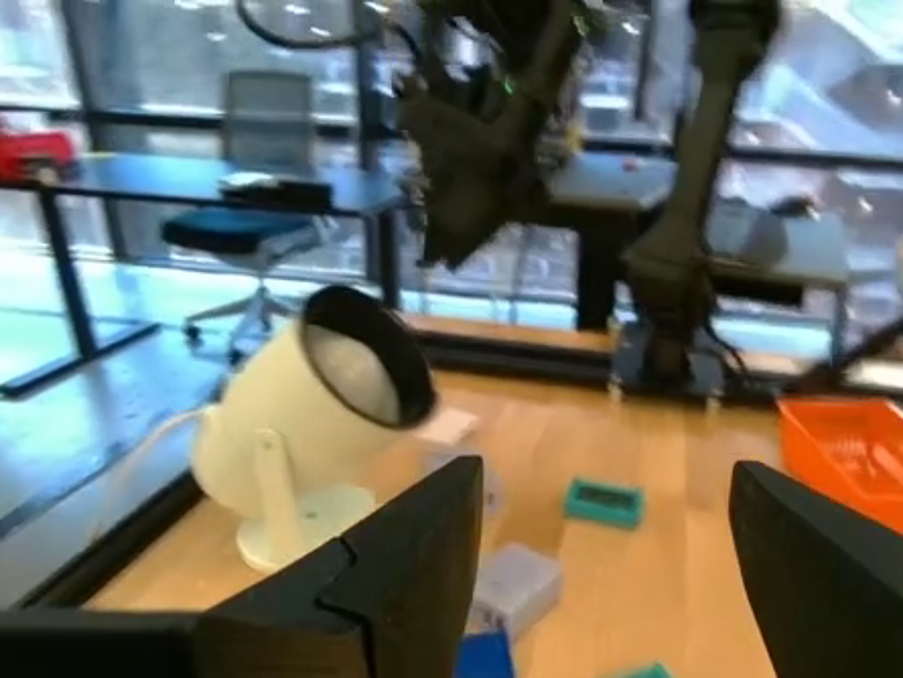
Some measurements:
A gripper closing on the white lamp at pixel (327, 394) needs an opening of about 9.4 centimetres.
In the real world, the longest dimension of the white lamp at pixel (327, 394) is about 16.4 centimetres.
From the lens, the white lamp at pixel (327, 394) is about 37.7 centimetres away.
